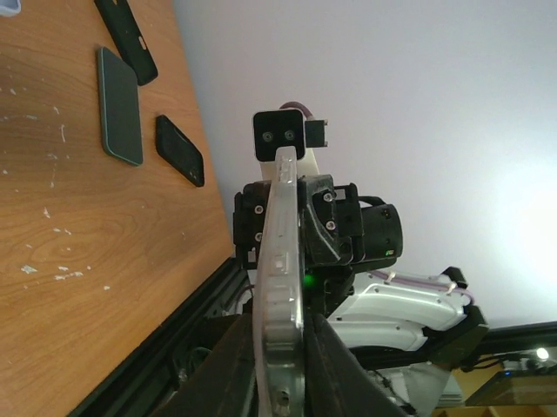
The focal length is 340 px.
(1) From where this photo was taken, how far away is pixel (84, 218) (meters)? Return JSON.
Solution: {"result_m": 0.349}
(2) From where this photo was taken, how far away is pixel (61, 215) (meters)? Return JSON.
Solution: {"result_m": 0.320}
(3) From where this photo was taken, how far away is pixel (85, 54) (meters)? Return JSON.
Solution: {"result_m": 0.405}
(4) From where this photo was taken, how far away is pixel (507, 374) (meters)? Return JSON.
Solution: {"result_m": 0.662}
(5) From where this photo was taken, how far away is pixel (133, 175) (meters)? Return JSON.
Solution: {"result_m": 0.453}
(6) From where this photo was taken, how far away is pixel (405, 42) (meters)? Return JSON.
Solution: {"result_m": 0.707}
